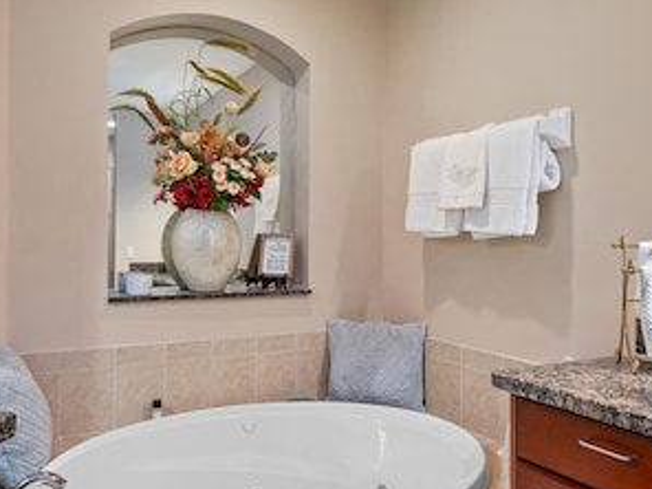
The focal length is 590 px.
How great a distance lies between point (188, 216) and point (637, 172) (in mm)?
1620

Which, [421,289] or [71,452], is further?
[421,289]

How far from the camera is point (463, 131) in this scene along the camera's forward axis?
8.09 feet

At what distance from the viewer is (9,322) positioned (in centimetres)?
206

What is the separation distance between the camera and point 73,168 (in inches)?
86.5

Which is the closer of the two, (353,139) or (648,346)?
(648,346)

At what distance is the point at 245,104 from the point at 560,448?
191 centimetres

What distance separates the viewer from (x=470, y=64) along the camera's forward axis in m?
2.45

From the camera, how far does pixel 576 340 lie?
2042mm

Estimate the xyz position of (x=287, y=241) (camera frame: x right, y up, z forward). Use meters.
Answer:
(-0.19, 0.02, 2.70)

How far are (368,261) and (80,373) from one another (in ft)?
4.62

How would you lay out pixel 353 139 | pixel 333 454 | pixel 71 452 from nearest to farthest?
pixel 71 452 < pixel 333 454 < pixel 353 139

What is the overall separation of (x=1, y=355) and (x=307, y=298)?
1.33 metres

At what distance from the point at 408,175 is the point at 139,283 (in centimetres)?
129

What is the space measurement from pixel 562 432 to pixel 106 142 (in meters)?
1.85

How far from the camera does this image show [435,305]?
2634 millimetres

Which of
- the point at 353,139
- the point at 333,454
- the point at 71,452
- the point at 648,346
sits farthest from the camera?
the point at 353,139

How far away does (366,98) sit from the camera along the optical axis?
2.90 metres

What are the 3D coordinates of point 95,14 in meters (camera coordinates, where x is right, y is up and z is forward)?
(-0.91, 0.91, 2.24)

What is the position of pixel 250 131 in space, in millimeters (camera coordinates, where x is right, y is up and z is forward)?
(-400, 576, 2980)

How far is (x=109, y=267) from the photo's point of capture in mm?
2432

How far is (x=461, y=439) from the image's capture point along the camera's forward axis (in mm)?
2177
